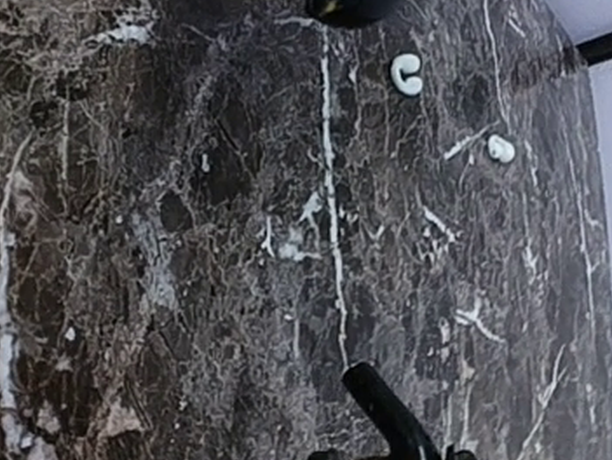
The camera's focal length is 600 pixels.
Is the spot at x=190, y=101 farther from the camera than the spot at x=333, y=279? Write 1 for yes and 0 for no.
0

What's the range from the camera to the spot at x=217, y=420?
9.2 inches

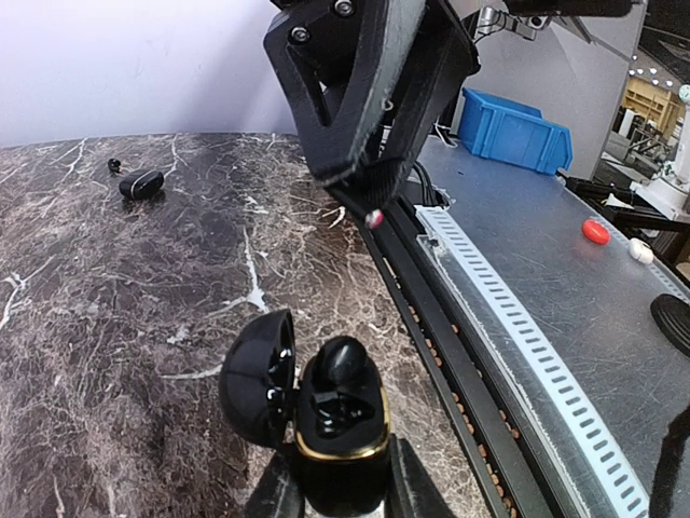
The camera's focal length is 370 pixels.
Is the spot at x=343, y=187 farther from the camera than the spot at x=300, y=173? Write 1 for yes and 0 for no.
0

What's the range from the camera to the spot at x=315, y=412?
3.1 inches

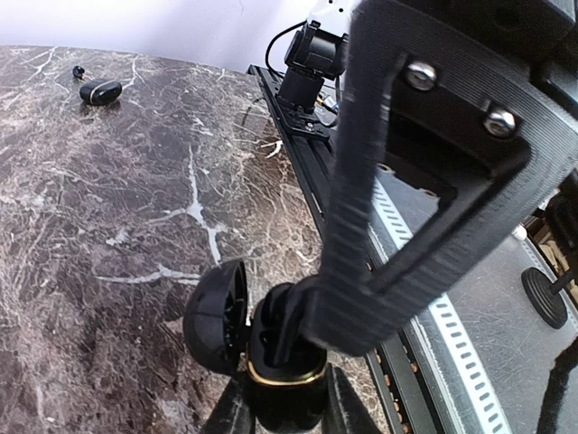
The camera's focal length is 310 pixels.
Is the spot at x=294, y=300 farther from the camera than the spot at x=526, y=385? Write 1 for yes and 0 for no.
0

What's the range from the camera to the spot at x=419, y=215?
14.8 inches

